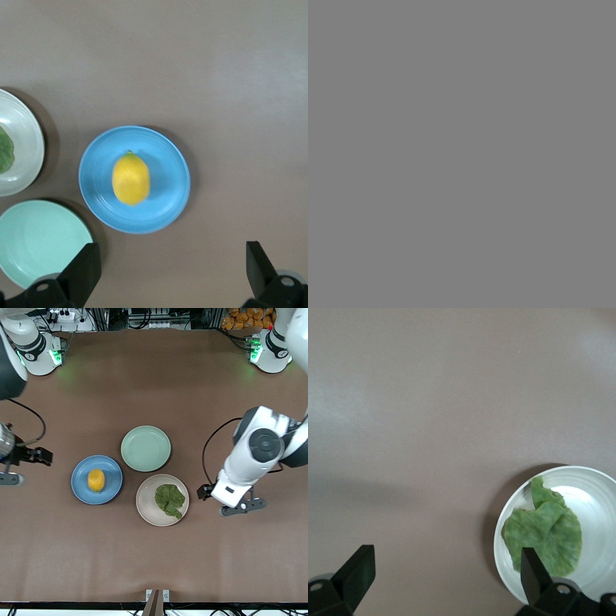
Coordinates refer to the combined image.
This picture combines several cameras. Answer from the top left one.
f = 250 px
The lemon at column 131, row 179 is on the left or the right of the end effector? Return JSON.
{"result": "left"}
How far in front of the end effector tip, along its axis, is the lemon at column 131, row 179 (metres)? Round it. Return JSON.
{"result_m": 0.23}
